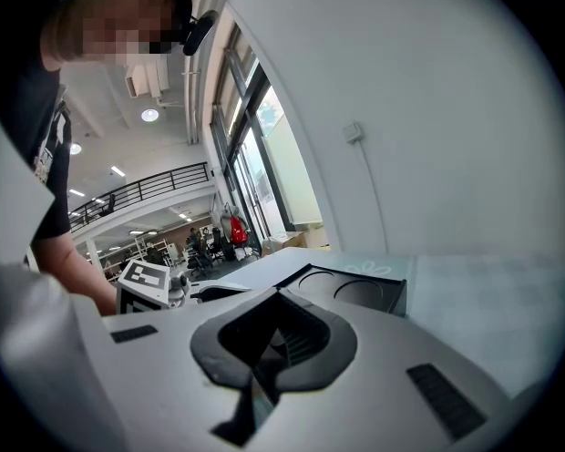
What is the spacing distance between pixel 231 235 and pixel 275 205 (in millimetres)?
1519

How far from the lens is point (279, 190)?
6.026ft

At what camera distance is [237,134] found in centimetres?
215.1

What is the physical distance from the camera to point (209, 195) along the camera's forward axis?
4.695 metres

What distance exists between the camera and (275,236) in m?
1.647

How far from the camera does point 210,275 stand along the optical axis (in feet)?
9.927

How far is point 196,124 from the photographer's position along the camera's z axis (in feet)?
11.819

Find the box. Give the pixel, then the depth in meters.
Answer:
(354, 291), 0.218 meters

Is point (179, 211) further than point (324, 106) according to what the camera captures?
Yes

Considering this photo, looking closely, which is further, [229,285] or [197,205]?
[197,205]

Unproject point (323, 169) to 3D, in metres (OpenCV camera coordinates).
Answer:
(0.254, -0.342, 0.788)

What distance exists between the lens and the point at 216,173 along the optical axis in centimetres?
387.2

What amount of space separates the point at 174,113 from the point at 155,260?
488.3cm

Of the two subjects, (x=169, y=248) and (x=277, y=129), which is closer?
(x=277, y=129)

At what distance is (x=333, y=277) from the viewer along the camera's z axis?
0.936 feet

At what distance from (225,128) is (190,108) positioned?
5.050 feet

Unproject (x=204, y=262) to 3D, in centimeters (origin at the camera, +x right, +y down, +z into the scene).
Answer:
(-172.7, 82.6, 276.3)

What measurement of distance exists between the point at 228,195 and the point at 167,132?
12.345 feet
